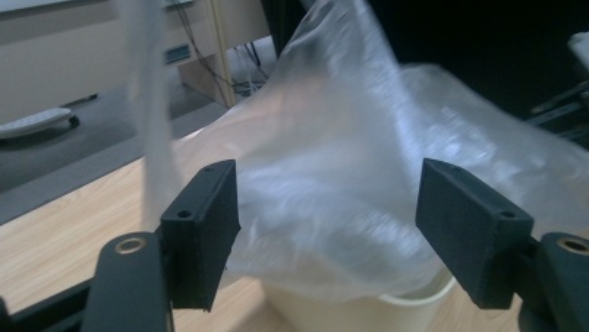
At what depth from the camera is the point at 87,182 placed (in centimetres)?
137.0

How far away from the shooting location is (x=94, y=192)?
1.395ft

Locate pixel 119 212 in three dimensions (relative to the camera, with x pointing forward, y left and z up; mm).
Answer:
(392, 216, -58)

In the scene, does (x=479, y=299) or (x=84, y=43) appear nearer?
(x=479, y=299)

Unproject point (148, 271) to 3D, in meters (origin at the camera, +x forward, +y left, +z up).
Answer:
(0.058, 0.027, -0.019)

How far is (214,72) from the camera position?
66.19 inches

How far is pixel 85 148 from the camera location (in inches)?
61.54

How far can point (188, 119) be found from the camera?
1746mm

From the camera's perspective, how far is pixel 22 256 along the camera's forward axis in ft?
1.140

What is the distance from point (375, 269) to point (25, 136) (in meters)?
2.107

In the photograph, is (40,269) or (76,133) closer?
(40,269)

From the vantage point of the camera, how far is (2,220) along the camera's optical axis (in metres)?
1.217

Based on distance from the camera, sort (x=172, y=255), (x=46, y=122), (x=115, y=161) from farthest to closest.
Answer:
(x=46, y=122), (x=115, y=161), (x=172, y=255)

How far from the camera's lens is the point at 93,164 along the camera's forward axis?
146.5 centimetres

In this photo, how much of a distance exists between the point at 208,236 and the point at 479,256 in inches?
2.50

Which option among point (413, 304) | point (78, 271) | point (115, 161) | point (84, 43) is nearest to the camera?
point (413, 304)

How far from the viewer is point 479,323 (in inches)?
10.51

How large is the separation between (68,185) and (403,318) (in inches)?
61.42

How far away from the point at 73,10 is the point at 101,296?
145.5 cm

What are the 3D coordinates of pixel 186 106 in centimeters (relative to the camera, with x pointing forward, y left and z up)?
(185.7, 63.0, 35.2)

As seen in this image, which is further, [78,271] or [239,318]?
[78,271]

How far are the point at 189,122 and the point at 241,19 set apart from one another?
1.960 ft

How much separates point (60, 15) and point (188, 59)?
1.684ft
